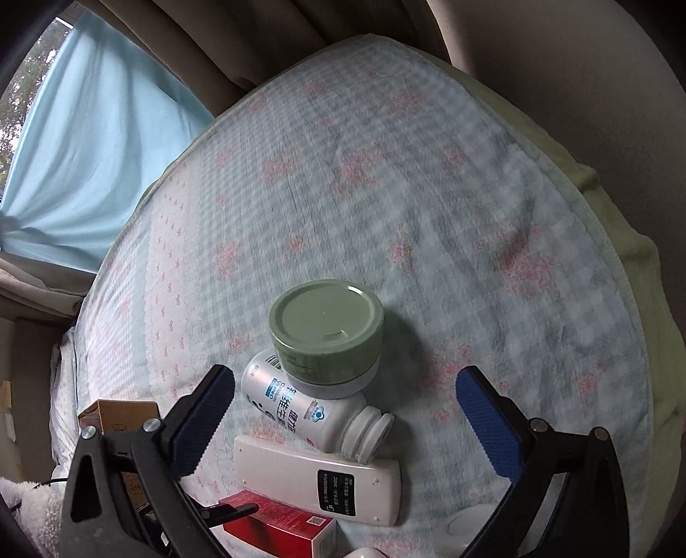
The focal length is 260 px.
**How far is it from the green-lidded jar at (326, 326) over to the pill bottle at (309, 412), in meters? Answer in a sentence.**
The pill bottle at (309, 412) lies at a distance from the green-lidded jar at (326, 326) of about 0.057 meters.

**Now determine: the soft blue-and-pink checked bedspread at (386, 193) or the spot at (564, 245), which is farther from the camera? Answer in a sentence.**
Given the soft blue-and-pink checked bedspread at (386, 193) and the spot at (564, 245), the farther one from the lens is the soft blue-and-pink checked bedspread at (386, 193).

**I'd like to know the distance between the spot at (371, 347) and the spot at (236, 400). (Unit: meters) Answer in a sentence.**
The distance separating the spot at (371, 347) and the spot at (236, 400) is roughly 0.171 meters.

